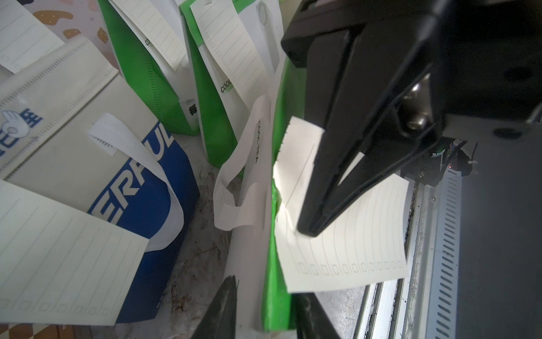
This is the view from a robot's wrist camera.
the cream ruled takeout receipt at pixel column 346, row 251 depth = 0.10 meters.
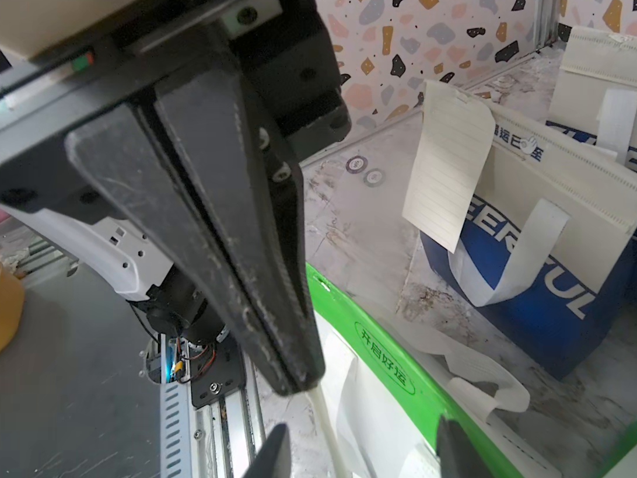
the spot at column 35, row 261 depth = 0.83 meters.
